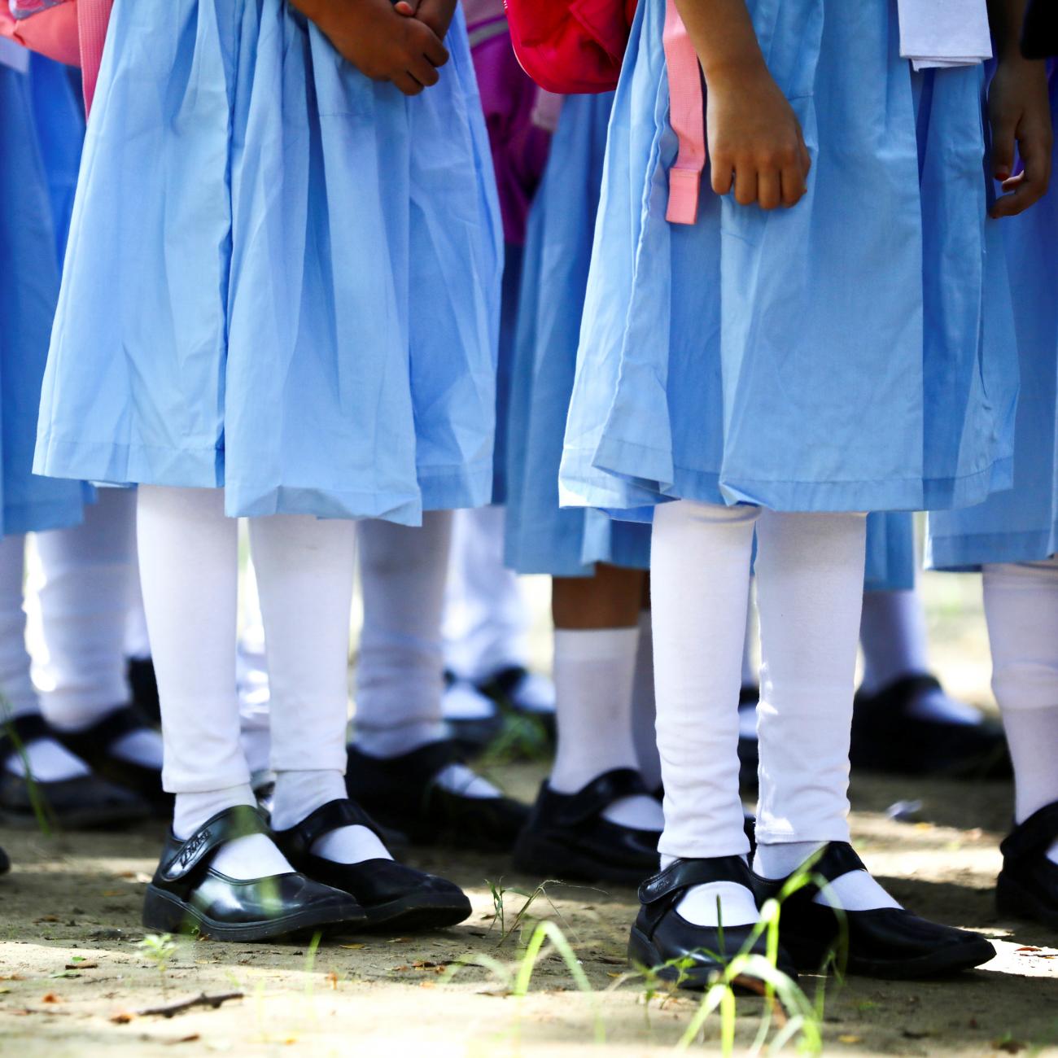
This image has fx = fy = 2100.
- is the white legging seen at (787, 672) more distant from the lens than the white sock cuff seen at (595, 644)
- Nope.
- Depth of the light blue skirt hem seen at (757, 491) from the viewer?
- Around 1.63 m.
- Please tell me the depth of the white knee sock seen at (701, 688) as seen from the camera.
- Around 1.66 m.
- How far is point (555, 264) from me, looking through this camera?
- Around 2.16 m.
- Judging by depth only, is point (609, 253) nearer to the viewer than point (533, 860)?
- Yep.
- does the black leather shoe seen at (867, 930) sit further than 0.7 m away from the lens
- Yep.
